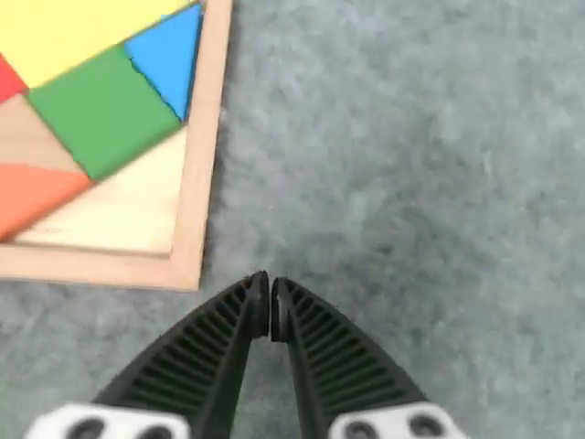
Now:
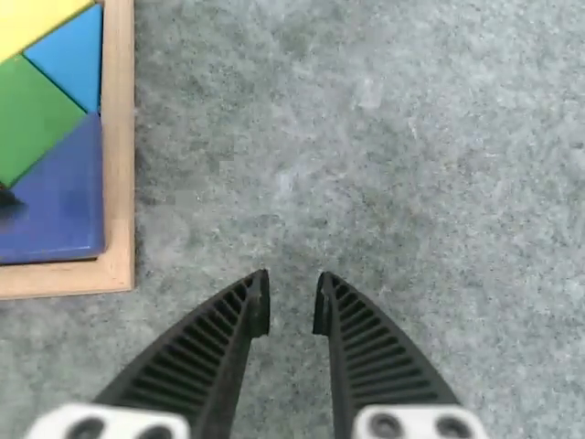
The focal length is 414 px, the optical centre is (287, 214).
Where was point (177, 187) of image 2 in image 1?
[251, 193]
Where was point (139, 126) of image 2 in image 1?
[222, 129]
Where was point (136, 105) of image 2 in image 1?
[222, 107]
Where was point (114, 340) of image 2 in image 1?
hidden
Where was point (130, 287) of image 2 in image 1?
[194, 288]
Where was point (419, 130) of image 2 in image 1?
[494, 165]
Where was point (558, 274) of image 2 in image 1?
out of view
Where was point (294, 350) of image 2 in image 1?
hidden
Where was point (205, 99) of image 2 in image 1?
[287, 108]
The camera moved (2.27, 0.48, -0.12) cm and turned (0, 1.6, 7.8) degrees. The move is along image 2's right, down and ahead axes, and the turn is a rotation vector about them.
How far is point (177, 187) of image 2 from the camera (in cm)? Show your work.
Same point in image 1: (251, 193)
Lens distortion: small
Without the rotation = (251, 193) rotated by (0, -1.6, -7.8) degrees = (237, 199)
Disparity in x = 237 - 177 = 60 px
Pixels from centre = 237 - 287 = -50 px
Depth = (focal length × move right - pixels from centre × move ahead) / disparity = (414 × 2.27 - (-50) × (-0.12)) / 60 = (939.78 - 6) / 60 = 933.78 / 60 = 15.6 cm
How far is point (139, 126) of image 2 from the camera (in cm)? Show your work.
Same point in image 1: (222, 129)
Lens distortion: small
Without the rotation = (222, 129) rotated by (0, -1.6, -7.8) degrees = (199, 139)
Disparity in x = 199 - 139 = 60 px
Pixels from centre = 199 - 287 = -88 px
Depth = (focal length × move right - pixels from centre × move ahead) / disparity = (414 × 2.27 - (-88) × (-0.12)) / 60 = (939.78 - 10.56) / 60 = 929.22 / 60 = 15.5 cm
